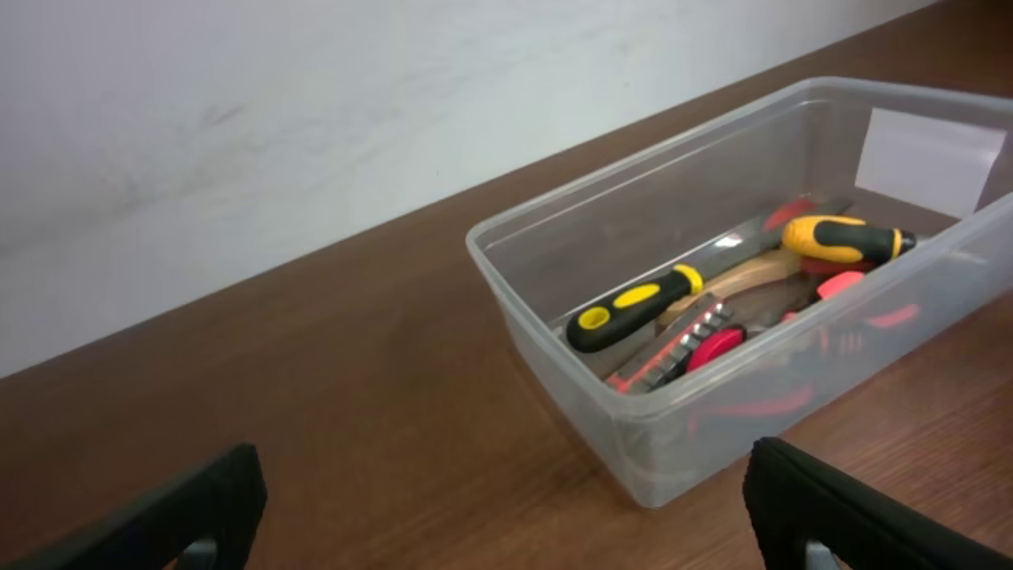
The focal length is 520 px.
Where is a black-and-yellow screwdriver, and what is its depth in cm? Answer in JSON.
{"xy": [834, 238], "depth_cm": 33.6}
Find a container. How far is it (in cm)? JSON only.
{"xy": [831, 140], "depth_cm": 40.1}
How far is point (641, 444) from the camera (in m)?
0.22
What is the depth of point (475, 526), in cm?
27.8
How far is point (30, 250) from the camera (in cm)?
50.4
